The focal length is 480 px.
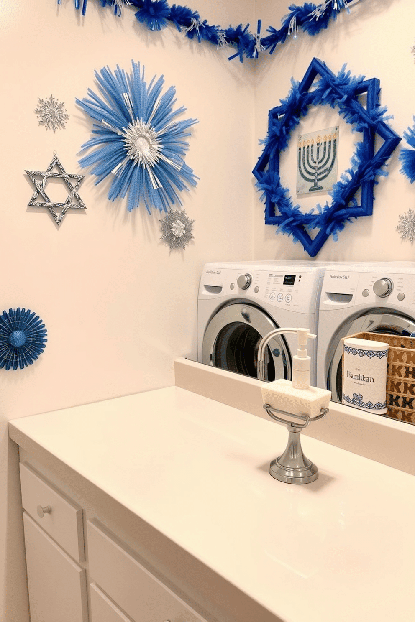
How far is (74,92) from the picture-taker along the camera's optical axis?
5.20 ft

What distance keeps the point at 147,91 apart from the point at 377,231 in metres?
0.97

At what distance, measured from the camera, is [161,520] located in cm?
95

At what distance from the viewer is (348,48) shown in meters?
1.76

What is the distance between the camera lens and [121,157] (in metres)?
1.70

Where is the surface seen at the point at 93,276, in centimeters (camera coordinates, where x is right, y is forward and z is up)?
(-40, 169, 12)

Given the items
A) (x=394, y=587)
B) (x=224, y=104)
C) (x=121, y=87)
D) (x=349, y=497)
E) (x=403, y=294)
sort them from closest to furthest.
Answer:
1. (x=394, y=587)
2. (x=349, y=497)
3. (x=403, y=294)
4. (x=121, y=87)
5. (x=224, y=104)

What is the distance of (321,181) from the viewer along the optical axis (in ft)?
6.28

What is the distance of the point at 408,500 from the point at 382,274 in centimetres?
64

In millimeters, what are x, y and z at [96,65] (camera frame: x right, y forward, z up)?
(-375, 1631, 826)

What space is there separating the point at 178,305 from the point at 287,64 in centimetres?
110

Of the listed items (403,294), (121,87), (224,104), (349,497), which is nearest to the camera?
(349,497)

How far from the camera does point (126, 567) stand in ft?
3.44

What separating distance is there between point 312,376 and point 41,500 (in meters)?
0.91

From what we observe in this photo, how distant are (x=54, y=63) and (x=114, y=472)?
1.26 meters

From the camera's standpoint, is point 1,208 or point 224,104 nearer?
point 1,208

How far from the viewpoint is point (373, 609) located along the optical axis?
2.31 ft

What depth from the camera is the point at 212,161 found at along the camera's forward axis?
200cm

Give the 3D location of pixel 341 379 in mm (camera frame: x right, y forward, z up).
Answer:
(416, 1502, -213)

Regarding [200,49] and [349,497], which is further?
[200,49]

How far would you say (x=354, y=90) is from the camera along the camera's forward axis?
5.66 ft

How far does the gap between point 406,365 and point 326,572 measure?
1.91 feet

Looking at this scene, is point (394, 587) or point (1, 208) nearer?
point (394, 587)
